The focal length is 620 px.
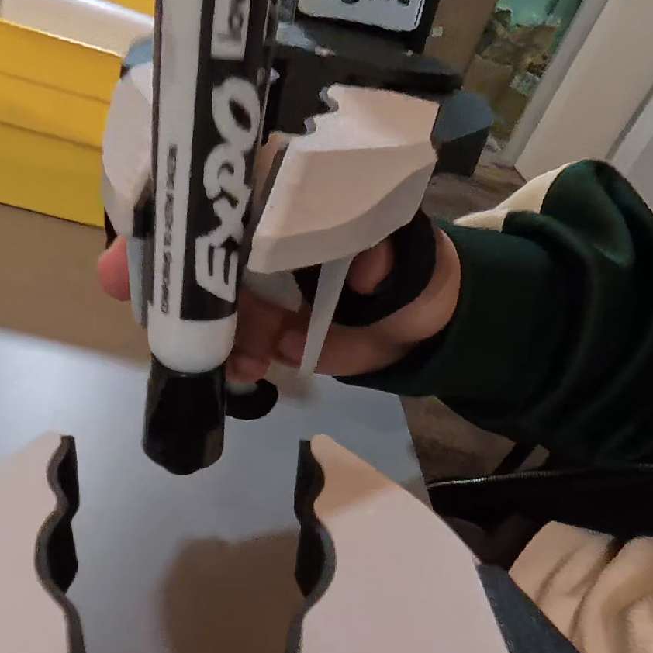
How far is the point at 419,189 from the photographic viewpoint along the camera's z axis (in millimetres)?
148

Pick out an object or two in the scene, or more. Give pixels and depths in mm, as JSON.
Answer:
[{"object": "black-and-white dry-erase marker", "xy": [210, 109], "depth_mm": 98}]

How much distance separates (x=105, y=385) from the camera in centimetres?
29.3

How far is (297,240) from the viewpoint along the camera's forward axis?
4.54 inches

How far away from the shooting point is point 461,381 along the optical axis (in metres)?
0.298

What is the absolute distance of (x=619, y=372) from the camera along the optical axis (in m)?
0.337

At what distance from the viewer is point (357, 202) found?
127 millimetres

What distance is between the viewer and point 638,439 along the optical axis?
359 millimetres

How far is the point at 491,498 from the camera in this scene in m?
0.416
